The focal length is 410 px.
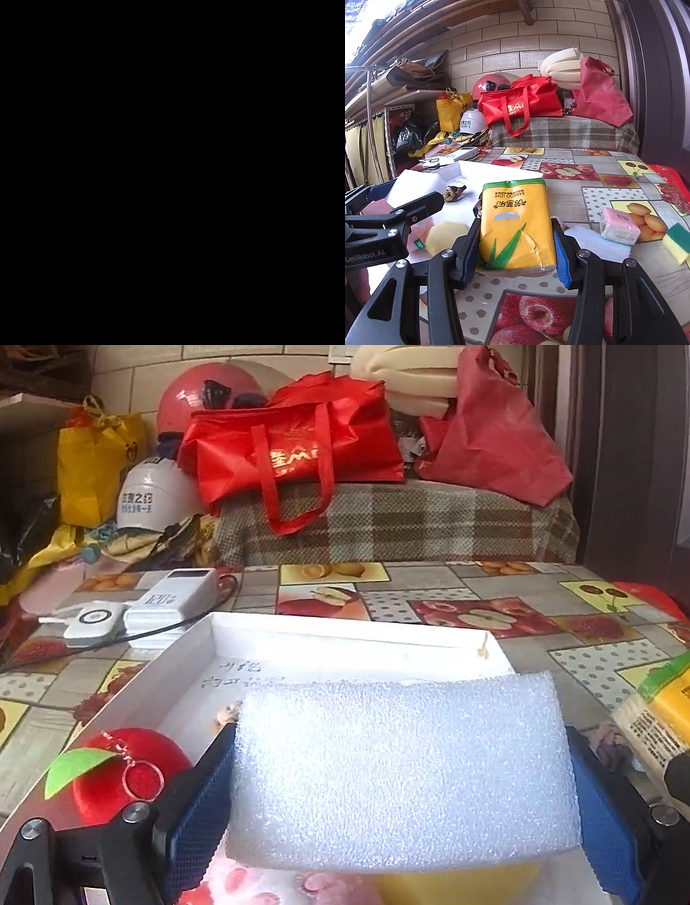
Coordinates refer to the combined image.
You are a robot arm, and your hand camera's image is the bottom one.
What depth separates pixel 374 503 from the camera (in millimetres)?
716

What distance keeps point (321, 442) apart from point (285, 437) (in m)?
0.076

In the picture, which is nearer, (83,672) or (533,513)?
(83,672)

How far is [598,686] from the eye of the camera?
0.310 meters

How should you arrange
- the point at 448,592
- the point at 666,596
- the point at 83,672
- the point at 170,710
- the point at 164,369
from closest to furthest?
the point at 170,710 → the point at 83,672 → the point at 448,592 → the point at 666,596 → the point at 164,369

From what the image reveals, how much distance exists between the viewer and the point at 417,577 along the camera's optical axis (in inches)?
23.25

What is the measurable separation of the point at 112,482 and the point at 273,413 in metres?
0.387

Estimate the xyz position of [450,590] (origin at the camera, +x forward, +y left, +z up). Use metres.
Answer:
(0.545, -0.144, 0.049)

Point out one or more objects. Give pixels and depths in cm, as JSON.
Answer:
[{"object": "worktop", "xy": [542, 618], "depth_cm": 45.0}, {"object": "white power bank", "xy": [173, 597], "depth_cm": 39.0}, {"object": "red plush apple", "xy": [136, 779], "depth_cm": 15.2}, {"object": "shallow white tray", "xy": [338, 634], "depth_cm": 33.3}, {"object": "yellow sponge", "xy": [457, 897], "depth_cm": 12.0}, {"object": "white foam block", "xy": [401, 770], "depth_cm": 9.4}]

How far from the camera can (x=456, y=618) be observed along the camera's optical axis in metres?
0.450

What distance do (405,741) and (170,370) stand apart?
1123mm

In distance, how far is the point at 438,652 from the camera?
0.327 m

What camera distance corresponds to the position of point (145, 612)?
36.3cm

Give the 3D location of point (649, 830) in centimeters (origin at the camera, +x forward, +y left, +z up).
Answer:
(5.6, -5.9, -4.1)

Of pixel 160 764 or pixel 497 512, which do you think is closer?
pixel 160 764

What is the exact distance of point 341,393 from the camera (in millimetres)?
670

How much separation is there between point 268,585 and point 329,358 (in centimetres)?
71.8

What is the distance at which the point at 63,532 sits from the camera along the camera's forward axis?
71.9 cm
